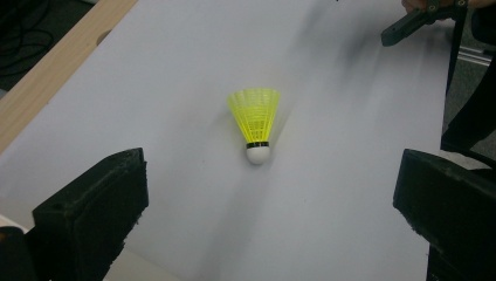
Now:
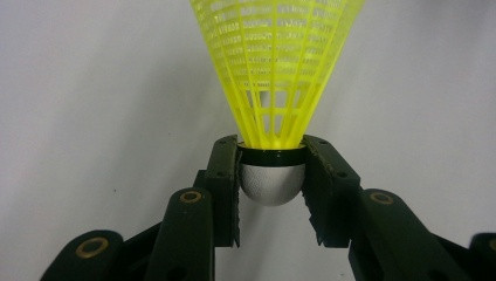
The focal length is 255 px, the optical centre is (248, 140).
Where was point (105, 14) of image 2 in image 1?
[199, 90]
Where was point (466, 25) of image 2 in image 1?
[369, 91]
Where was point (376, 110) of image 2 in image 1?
[323, 130]
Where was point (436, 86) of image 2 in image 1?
[354, 119]
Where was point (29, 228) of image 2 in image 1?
[164, 178]
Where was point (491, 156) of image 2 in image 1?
[383, 150]
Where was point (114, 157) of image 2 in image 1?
[201, 149]
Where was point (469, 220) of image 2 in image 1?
[371, 180]
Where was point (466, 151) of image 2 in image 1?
[369, 148]
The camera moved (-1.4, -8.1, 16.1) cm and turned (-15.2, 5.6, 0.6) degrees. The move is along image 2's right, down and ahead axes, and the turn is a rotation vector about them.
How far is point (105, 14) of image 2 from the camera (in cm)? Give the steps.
Match in image 1: (199, 90)
Lens distortion: small
Corrected for the turn = (199, 90) rotated by (15.2, -5.6, -0.6) degrees = (165, 12)
Parallax in x = 165 − 105 = 60 px
Pixels from centre = 165 − 248 = -83 px
Depth = (focal length × move right − pixels from centre × move ahead) / parallax = (255 × (-1.4) − (-83) × 16.1) / 60 = (-357 − (-1336.3)) / 60 = 979.3 / 60 = 16.3 cm
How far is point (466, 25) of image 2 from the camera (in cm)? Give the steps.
Match in image 1: (369, 91)
Lens distortion: small
Corrected for the turn = (369, 91) rotated by (15.2, -5.6, -0.6) degrees = (348, 18)
Parallax in x = 348 − 466 = -118 px
Pixels from centre = 348 − 248 = 100 px
Depth = (focal length × move right − pixels from centre × move ahead) / parallax = (255 × (-1.4) − 100 × 16.1) / (-118) = (-357 − 1610) / (-118) = -1967 / (-118) = 16.7 cm
